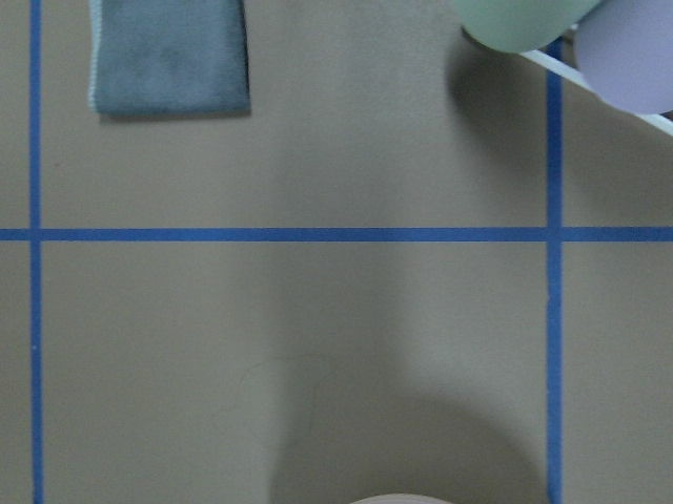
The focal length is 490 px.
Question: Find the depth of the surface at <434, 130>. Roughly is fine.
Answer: approximately 347 mm

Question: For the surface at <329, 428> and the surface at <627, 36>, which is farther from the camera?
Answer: the surface at <329, 428>

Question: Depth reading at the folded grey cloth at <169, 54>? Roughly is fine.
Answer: approximately 366 mm

